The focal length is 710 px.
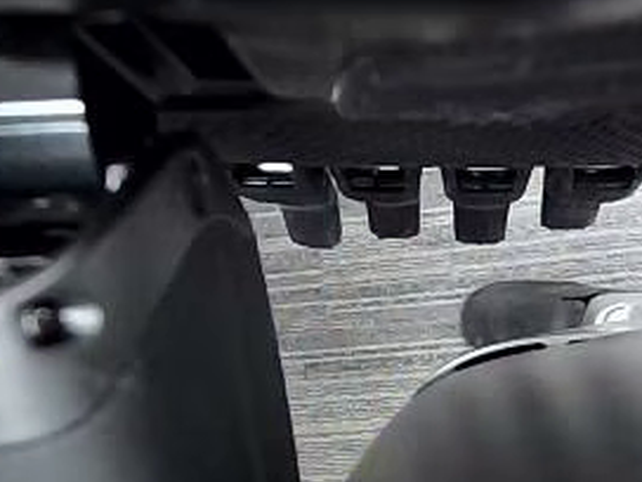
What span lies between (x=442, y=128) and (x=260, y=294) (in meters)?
0.030

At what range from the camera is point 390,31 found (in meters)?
0.056

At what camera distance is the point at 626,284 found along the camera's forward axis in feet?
1.971

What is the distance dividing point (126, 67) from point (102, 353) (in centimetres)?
2.6

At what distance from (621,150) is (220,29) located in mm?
55

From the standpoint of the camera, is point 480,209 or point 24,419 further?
point 480,209

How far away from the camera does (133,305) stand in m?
0.064

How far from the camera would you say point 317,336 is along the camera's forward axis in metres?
0.683

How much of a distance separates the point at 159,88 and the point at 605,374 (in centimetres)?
8.4

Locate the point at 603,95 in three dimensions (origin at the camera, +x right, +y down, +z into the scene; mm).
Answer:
(24, -13, 61)

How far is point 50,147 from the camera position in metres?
0.067

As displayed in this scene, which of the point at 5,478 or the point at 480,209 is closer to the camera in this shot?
the point at 5,478

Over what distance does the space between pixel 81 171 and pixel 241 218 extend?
0.071ft

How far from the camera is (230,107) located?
0.082 meters

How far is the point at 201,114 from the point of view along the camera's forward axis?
82mm

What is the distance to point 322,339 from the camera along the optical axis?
0.681 m

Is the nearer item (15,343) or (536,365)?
(15,343)

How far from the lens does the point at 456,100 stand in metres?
0.063

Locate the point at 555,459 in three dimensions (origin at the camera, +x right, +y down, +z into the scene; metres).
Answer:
(0.032, 0.030, 0.092)

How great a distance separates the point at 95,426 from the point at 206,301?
0.64 inches

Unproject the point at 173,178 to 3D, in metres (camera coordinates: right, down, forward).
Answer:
(-0.014, -0.006, 0.072)
